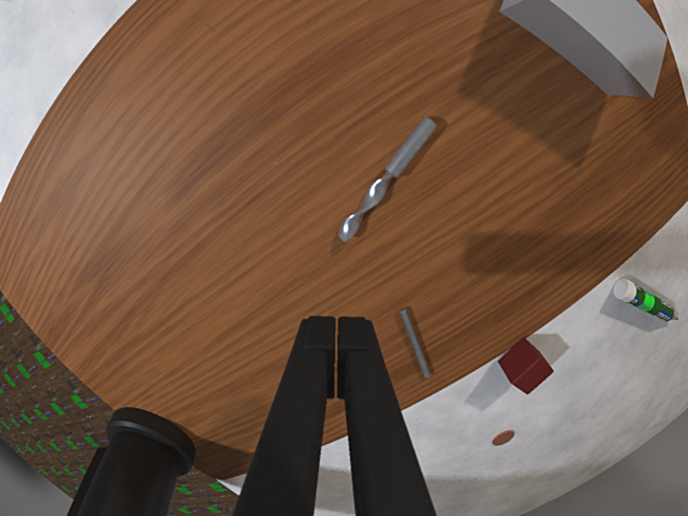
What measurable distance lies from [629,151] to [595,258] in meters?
0.082

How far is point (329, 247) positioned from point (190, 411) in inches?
7.27

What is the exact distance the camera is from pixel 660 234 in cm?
19.4

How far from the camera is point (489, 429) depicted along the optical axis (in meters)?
0.270

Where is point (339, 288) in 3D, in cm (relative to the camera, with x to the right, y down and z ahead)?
(-0.2, 1.7, 19.4)

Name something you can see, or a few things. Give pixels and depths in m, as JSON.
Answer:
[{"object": "marker", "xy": [643, 300], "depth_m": 0.200}, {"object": "block", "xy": [525, 366], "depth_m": 0.202}, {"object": "coin", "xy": [503, 438], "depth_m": 0.277}]

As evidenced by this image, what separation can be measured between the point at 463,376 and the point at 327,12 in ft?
0.824

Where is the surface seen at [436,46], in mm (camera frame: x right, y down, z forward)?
(46, -106, 141)

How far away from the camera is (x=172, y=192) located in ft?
0.542

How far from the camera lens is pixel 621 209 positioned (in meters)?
0.181

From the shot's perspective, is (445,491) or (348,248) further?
(445,491)

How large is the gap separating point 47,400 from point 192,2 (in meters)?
2.712

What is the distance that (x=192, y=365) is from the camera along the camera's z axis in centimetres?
21.5

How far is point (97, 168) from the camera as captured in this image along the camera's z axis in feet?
0.509

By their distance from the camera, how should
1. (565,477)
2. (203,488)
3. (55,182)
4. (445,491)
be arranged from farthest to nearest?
(203,488) > (565,477) > (445,491) > (55,182)

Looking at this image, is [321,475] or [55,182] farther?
[321,475]

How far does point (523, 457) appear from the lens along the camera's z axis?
12.02 inches

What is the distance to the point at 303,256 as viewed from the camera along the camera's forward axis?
0.185 meters
